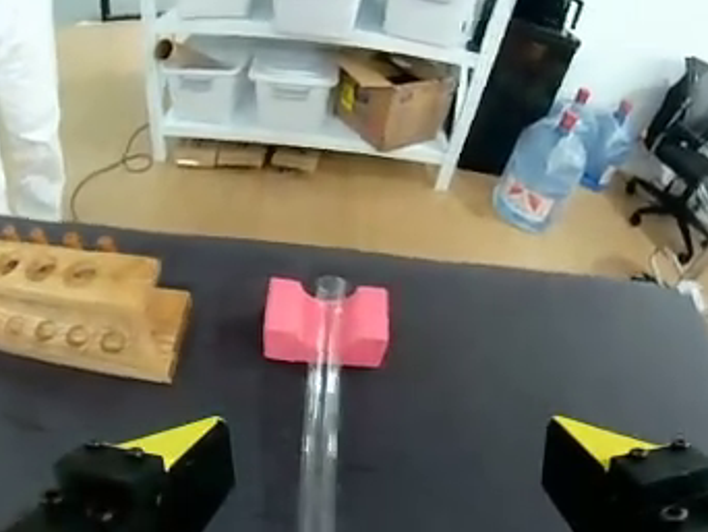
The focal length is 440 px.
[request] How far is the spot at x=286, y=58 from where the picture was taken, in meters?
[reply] 1.43 meters
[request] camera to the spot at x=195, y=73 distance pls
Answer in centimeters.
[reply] 135 centimeters
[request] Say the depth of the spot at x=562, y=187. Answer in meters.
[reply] 1.44 meters
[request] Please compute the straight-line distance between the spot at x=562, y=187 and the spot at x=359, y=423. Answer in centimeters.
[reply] 144 centimeters
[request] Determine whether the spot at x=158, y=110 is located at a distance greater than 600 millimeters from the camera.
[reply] yes
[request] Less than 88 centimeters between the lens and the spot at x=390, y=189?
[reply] no
